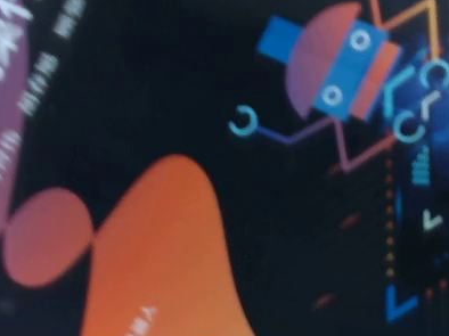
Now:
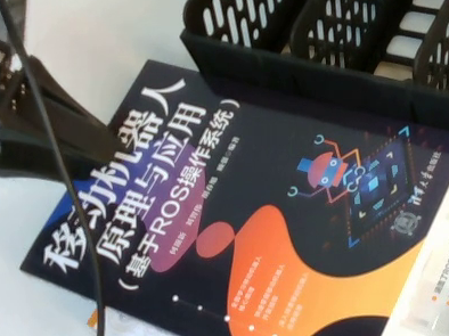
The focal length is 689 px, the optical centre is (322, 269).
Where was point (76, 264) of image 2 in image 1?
out of view
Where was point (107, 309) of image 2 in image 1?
out of view
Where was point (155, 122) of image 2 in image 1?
out of view
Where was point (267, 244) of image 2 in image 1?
[169, 271]
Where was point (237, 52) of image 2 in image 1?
out of view
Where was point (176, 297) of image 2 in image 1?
out of view
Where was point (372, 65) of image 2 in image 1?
out of view
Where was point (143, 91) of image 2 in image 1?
out of view
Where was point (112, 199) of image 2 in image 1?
out of view
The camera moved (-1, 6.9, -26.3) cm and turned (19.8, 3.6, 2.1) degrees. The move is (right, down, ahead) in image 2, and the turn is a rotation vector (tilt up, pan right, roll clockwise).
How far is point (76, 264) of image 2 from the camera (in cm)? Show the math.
Same point in image 1: out of view, so can't triangulate
Depth ≈ 43.7 cm
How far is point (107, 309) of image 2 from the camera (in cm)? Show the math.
Same point in image 1: out of view, so can't triangulate
Depth ≈ 43.1 cm
